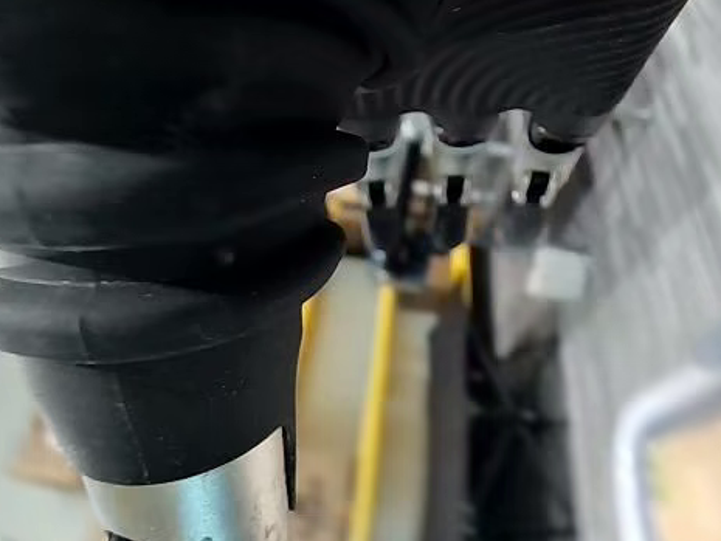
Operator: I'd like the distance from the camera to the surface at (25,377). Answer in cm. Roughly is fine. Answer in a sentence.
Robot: The surface at (25,377) has a depth from the camera of 6cm.
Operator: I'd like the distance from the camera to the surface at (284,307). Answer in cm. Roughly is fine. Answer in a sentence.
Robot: The surface at (284,307) has a depth from the camera of 6cm.
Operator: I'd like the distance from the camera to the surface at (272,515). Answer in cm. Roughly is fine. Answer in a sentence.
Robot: The surface at (272,515) has a depth from the camera of 8cm.
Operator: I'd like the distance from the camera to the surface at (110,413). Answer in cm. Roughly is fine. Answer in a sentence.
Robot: The surface at (110,413) has a depth from the camera of 6cm.
